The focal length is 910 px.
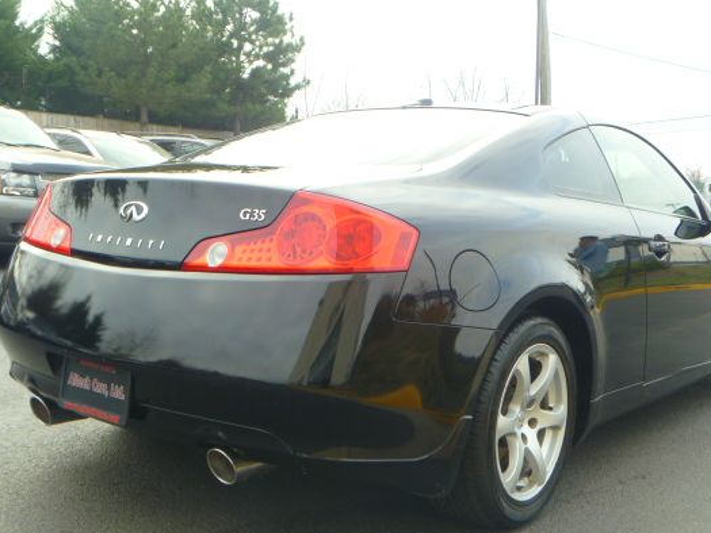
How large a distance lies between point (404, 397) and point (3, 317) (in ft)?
4.57

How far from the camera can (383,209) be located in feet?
8.59

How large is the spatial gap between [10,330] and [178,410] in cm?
76

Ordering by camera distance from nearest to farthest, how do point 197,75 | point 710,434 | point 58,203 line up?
point 58,203 → point 710,434 → point 197,75

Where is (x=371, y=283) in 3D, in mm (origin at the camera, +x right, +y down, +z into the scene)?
(44, 46, 2481)

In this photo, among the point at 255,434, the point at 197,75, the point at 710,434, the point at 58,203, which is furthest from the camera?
the point at 197,75

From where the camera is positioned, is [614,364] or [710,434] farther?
[710,434]

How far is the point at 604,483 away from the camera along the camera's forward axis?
136 inches

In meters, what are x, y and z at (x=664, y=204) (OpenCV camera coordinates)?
(1.43, -0.28, 4.19)

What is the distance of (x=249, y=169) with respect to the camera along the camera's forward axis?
292 cm

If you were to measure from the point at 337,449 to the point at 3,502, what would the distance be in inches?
50.6

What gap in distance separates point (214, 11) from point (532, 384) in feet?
140

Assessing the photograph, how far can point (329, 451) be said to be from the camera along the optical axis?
8.16ft

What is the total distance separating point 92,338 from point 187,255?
380 millimetres

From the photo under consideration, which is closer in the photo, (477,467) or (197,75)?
(477,467)

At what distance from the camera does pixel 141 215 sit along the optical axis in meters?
2.76

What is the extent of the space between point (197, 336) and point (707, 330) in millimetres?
2676

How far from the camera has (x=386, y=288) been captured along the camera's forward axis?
249 centimetres

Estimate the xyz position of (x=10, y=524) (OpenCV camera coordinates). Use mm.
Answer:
(-1076, 804, 2891)

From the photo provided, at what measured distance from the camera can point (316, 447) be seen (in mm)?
2478

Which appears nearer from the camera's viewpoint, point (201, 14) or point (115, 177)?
point (115, 177)

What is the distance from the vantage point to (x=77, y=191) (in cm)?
302

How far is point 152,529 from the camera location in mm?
2870
